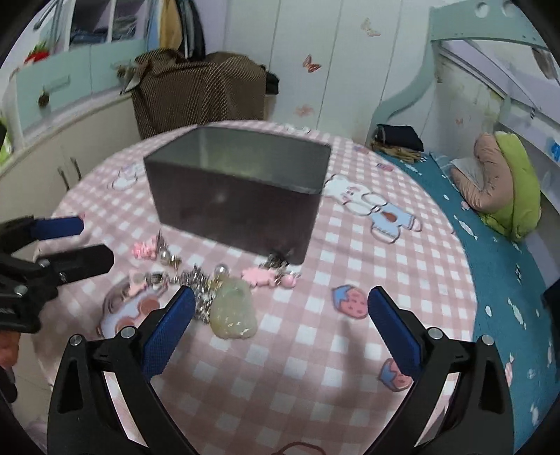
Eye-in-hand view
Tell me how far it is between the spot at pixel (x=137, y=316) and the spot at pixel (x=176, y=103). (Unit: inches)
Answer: 34.8 inches or so.
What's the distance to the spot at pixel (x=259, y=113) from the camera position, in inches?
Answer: It's roughly 40.9 inches from the lens.
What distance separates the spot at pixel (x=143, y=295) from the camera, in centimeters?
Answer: Looks like 13.0 centimeters.
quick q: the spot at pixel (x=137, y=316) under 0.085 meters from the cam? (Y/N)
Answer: N
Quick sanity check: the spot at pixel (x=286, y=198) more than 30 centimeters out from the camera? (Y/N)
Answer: N
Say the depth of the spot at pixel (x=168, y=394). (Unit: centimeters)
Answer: I'd estimate 8.5 centimeters.
